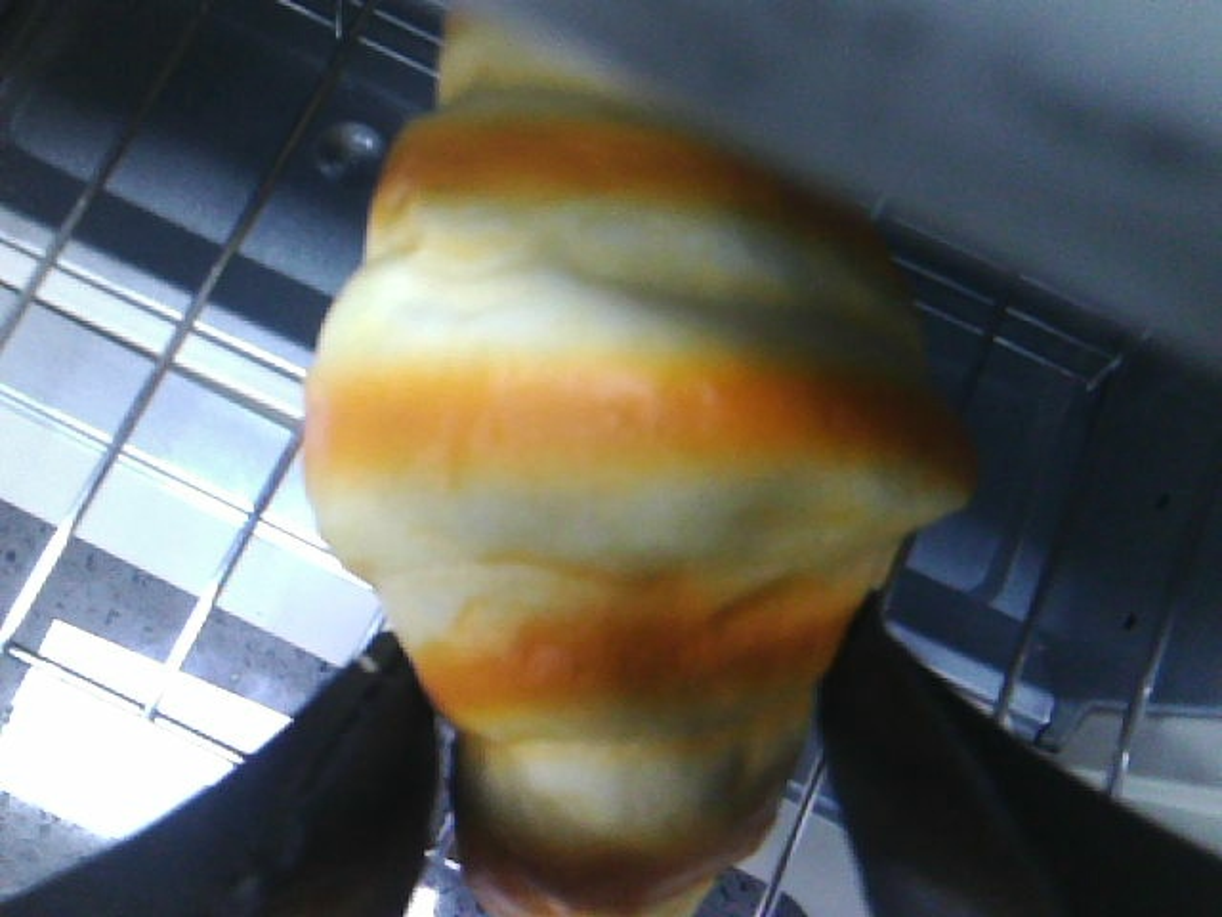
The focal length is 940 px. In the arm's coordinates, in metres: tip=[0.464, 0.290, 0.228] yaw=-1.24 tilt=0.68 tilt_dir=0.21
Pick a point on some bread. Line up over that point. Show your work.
Bread: at (631, 434)
Where the gripper would land: (629, 694)
Gap right in the picture ~ -0.003 m
Gap up in the picture ~ 0.021 m
Picture right, in the arm's axes = (cos(yaw), sin(yaw)) = (cos(-1.24), sin(-1.24)) = (0.325, -0.946)
Picture up, in the arm's axes = (-sin(yaw), cos(yaw)) = (0.946, 0.325)
Move = gap right * picture right + gap up * picture up = -0.003 * (0.325, -0.946) + 0.021 * (0.946, 0.325) = (0.019, 0.010) m
Target = tip + move = (0.464, 0.290) + (0.019, 0.010) = (0.483, 0.300) m
Length of the move = sqrt(0.019**2 + 0.010**2) = 0.021 m
Lined up to begin with (within 0.02 m)? 0.021 >= 0.02, so no
